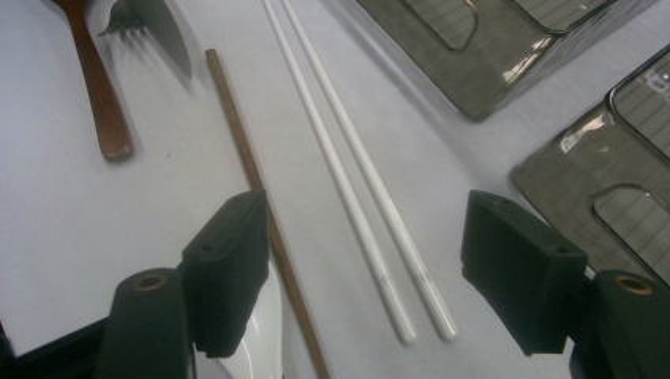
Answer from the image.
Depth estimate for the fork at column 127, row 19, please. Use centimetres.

22.2 cm.

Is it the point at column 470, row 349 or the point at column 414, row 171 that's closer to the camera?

The point at column 470, row 349.

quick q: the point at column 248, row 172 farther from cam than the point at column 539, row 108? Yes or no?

No.

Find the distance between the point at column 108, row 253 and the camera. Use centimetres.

17.2 cm.

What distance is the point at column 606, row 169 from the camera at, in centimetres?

15.3 cm.

